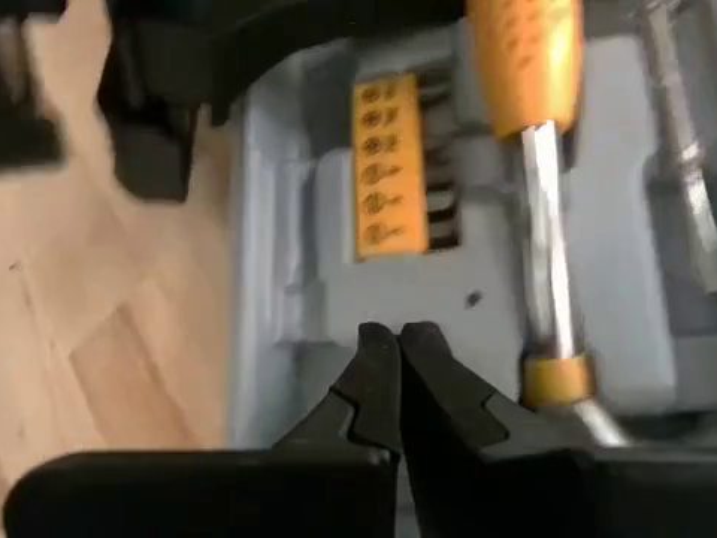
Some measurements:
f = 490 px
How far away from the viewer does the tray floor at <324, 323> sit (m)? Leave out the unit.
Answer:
0.127
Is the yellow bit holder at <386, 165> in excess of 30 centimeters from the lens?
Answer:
no
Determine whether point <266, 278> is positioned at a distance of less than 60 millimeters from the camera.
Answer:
no
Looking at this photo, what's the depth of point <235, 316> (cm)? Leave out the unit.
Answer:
12.8
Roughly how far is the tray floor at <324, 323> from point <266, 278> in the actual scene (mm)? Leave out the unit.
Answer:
21
